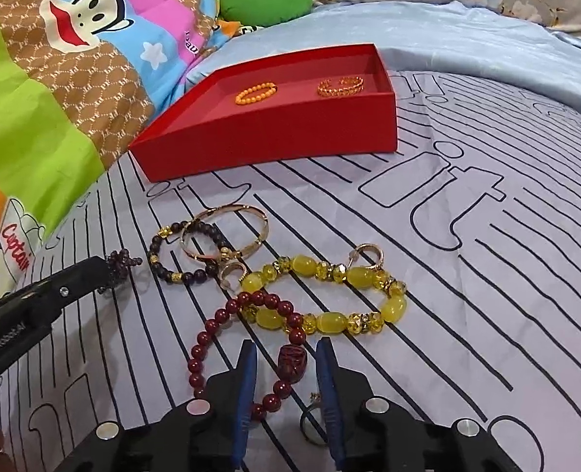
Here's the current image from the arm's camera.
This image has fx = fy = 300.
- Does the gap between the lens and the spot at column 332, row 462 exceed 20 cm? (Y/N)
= N
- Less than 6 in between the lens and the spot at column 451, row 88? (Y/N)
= N
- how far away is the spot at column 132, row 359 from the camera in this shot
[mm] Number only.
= 147
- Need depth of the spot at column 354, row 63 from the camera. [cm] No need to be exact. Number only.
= 36
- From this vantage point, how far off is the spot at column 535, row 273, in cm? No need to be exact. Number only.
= 12
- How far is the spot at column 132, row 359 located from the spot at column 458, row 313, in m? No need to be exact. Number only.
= 0.18
